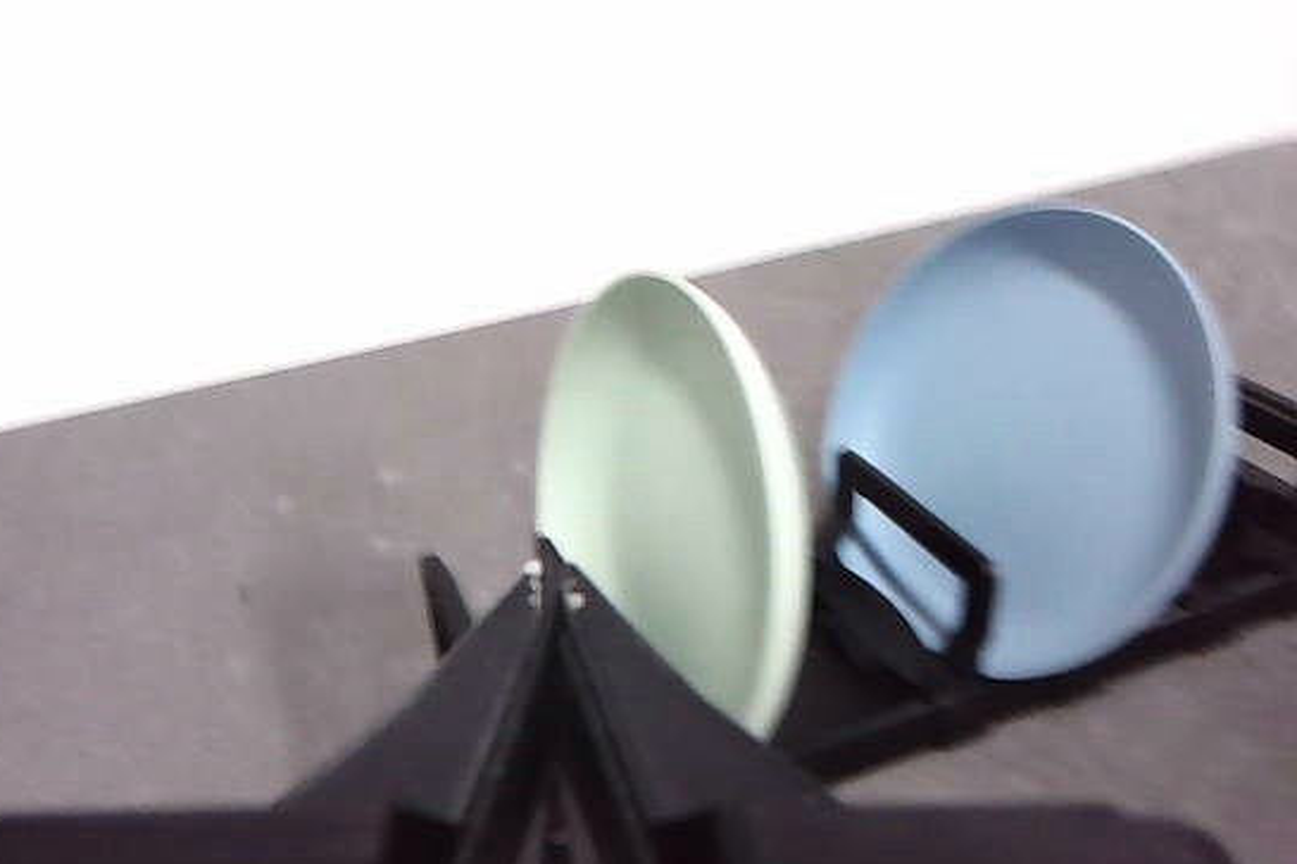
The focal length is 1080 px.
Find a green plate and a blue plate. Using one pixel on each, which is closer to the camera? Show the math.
Green plate: pixel (677, 496), depth ≈ 43.6 cm
Blue plate: pixel (1034, 434), depth ≈ 48.7 cm
Depths: 43.6 < 48.7
Closer: green plate
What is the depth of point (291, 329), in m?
0.816
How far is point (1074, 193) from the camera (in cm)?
95.8
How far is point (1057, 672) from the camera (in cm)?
44.6
